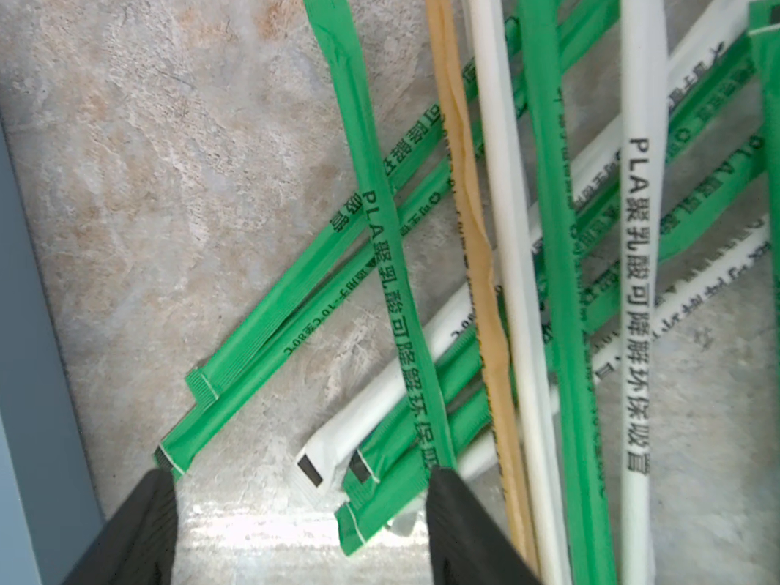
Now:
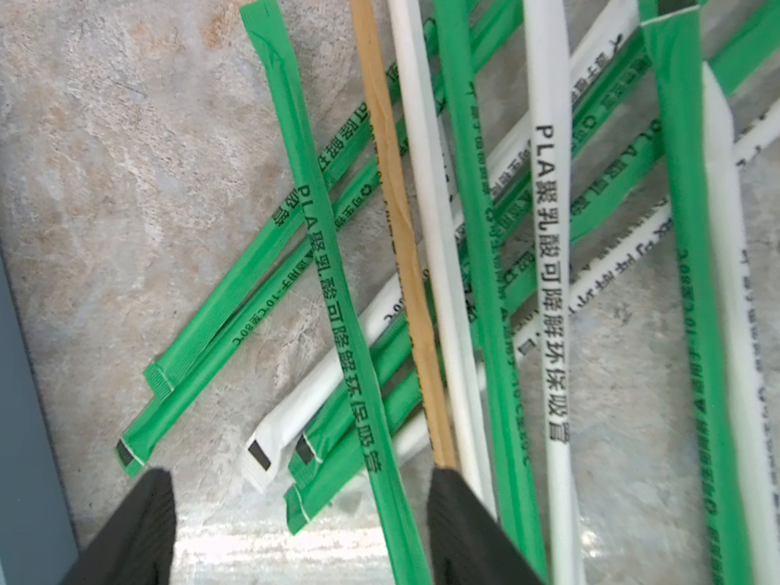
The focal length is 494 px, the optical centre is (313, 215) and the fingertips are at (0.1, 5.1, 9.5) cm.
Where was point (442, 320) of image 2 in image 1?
[516, 339]
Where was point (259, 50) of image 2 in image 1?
[322, 43]
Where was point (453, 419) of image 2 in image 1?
[525, 444]
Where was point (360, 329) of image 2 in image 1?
[425, 345]
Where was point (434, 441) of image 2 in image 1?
[504, 466]
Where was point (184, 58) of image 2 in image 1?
[236, 49]
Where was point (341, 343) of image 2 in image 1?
[406, 359]
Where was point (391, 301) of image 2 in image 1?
[458, 316]
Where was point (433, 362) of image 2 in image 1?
[506, 383]
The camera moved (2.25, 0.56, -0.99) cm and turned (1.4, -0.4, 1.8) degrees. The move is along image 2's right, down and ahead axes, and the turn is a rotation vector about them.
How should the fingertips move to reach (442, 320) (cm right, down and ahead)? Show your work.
Same point in image 1: (516, 339)
Lens distortion: small
Corrected for the turn = (516, 339) rotated by (-1.4, 0.4, -1.8) degrees = (525, 346)
Disparity in x = 525 - 442 = 83 px
Pixels from centre = 525 - 313 = 212 px
Depth = (focal length × move right - pixels from centre × move ahead) / disparity = (494 × 2.25 - 212 × (-0.99)) / 83 = (1111.5 - (-209.88)) / 83 = 1321.38 / 83 = 15.9 cm
Right of the camera ≈ 4.2 cm
Down from the camera ≈ 3.2 cm
From the fingertips = (right, down, depth) - fingertips = (4.2, 3.2, 15.9) - (0.1, 5.1, 9.5) = (4.1, -1.9, 6.4) cm
Between the fingers? no
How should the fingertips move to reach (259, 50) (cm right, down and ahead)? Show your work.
Same point in image 1: (322, 43)
Lens distortion: small
Corrected for the turn = (322, 43) rotated by (-1.4, 0.4, -1.8) degrees = (320, 56)
Disparity in x = 320 - 259 = 61 px
Pixels from centre = 320 - 313 = 7 px
Depth = (focal length × move right - pixels from centre × move ahead) / disparity = (494 × 2.25 - 7 × (-0.99)) / 61 = (1111.5 - (-6.93)) / 61 = 1118.43 / 61 = 18.3 cm
Right of the camera ≈ -2.0 cm
Down from the camera ≈ -5.8 cm
From the fingertips = (right, down, depth) - fingertips = (-2.0, -5.8, 18.3) - (0.1, 5.1, 9.5) = (-2.1, -10.9, 8.8) cm
Between the fingers? no
